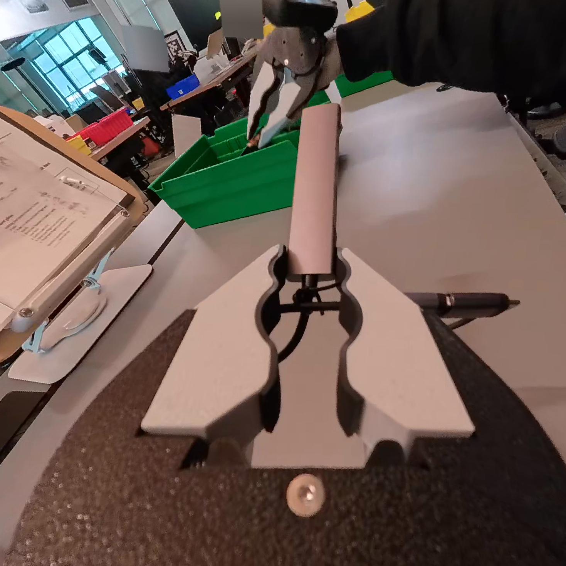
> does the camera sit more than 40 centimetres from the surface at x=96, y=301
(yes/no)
Yes
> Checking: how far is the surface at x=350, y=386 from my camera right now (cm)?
7.1
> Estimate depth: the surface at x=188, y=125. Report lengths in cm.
337.4
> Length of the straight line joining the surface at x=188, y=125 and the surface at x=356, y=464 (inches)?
148.6
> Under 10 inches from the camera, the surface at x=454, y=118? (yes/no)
No
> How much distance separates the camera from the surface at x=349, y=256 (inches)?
4.8
